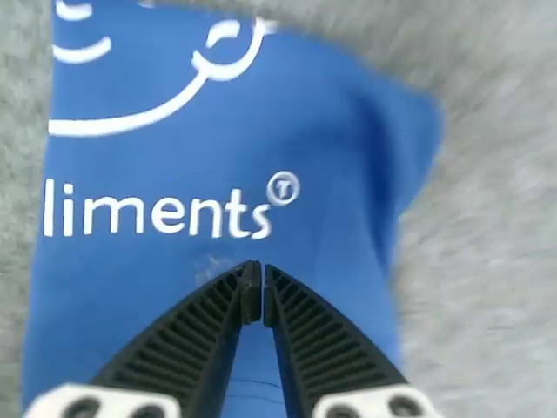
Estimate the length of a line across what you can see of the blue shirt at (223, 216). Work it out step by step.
Actual size: about 14.3 cm
Endpoints: (43, 201), (395, 231)
Size in pixels = sqrt((395 - 43)^2 + (231 - 201)^2) = 353 px
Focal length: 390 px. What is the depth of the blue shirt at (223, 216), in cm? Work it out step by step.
Depth = focal length * actual size / size in pixels = 390 * 14.3 / 353 = 15.8 cm
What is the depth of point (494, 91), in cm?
18.5
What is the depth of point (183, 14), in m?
0.15
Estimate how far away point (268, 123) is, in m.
0.15
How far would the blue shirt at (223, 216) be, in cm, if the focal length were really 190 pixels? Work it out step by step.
Depth = focal length * actual size / size in pixels = 190 * 14.3 / 353 = 7.7 cm
